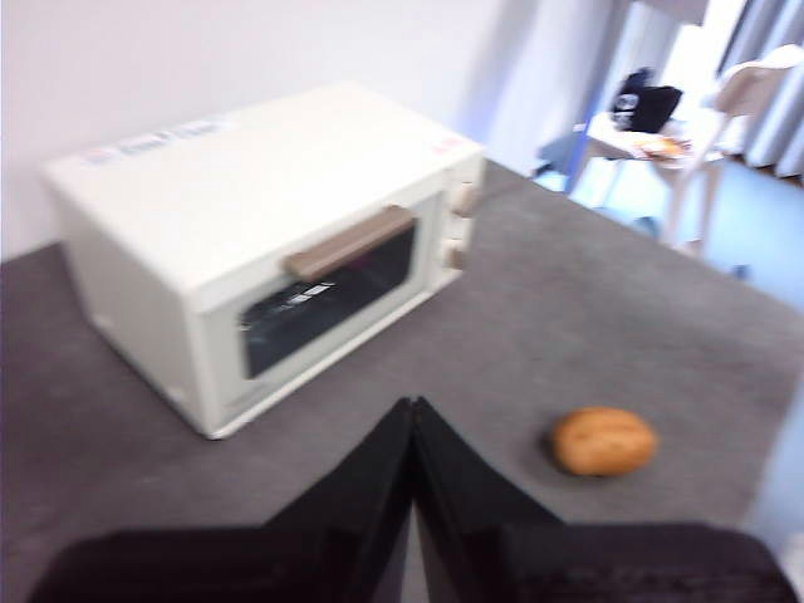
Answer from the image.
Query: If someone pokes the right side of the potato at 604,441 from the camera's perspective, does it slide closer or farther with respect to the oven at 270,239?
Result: closer
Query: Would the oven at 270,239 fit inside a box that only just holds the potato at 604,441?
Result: no
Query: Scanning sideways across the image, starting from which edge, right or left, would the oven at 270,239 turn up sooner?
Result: left
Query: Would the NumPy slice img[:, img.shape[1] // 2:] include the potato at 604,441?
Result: yes
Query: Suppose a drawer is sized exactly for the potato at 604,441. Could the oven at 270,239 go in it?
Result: no
